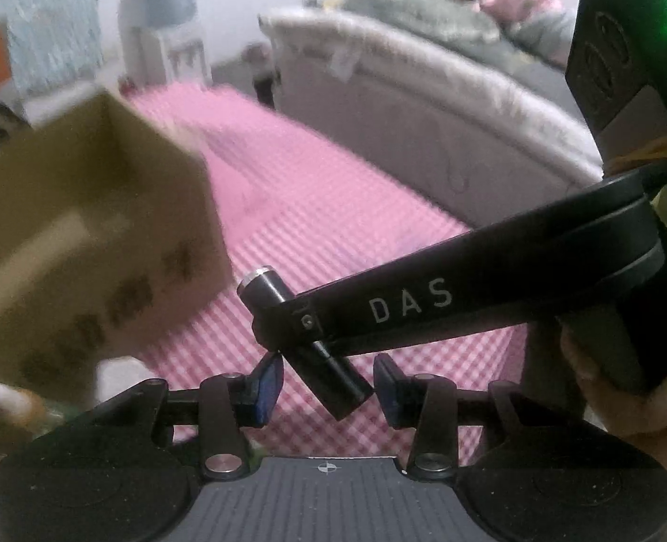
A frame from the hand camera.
Input: Is the spot at pixel 480,164 at less than 1000 millimetres from the camera? Reply YES or NO.
Output: YES
Input: How far is the spot at pixel 342,472 from where the picture was taken?
Output: 60 millimetres
Input: Quick one: the spot at pixel 59,392 or the spot at pixel 184,30, which is farther out from the camera?
Output: The spot at pixel 184,30
Input: what is distance of the spot at pixel 243,340 to the camera
Output: 226 millimetres
Input: How far does the spot at pixel 201,322 lie from the point of view of this shot?
Output: 231 millimetres
Input: Depth estimate for the spot at pixel 386,29, please.
Output: 493 millimetres
